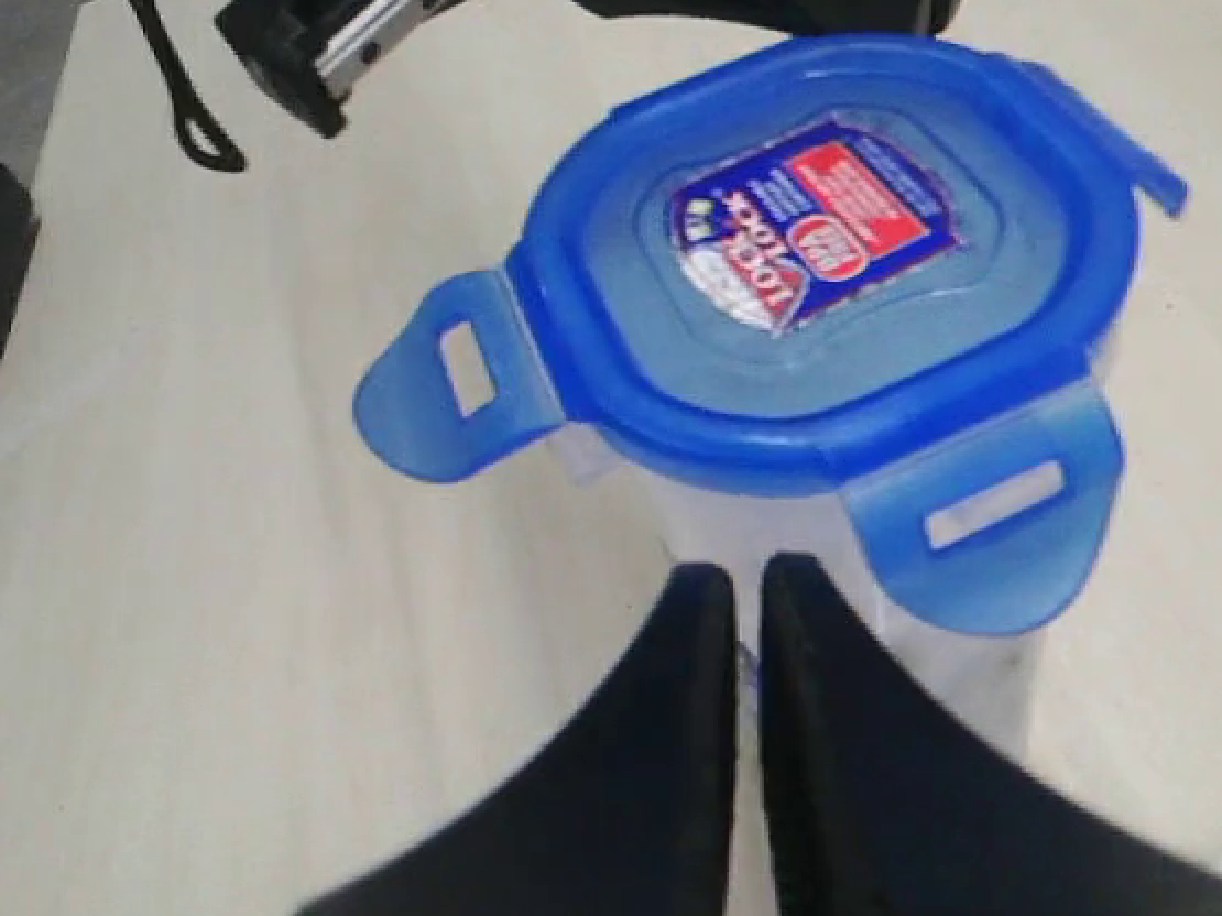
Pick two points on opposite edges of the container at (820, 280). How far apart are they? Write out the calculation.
Real size ≈ 8.4 cm
Opposite edges: (540, 192), (1116, 435)
Size in pixels = √((1116 - 540)² + (435 - 192)²) = 625 px
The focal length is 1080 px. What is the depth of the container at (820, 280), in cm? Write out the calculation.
Depth = focal length × real size / size in pixels = 1080 × 8.4 / 625 = 14.5 cm
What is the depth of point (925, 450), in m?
0.124
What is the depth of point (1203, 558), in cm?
30.4
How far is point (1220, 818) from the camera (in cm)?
25.9
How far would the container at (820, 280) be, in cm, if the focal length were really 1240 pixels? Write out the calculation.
Depth = focal length × real size / size in pixels = 1240 × 8.4 / 625 = 16.7 cm
